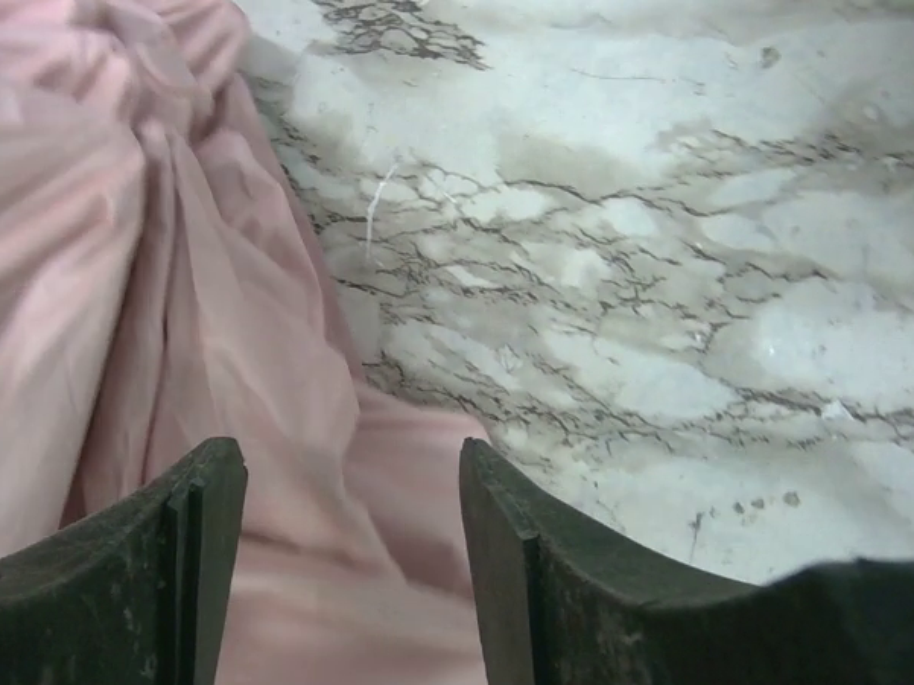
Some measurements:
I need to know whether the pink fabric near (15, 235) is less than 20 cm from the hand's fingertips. Yep.
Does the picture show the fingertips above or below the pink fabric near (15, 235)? Below.
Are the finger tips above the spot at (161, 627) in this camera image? Yep.
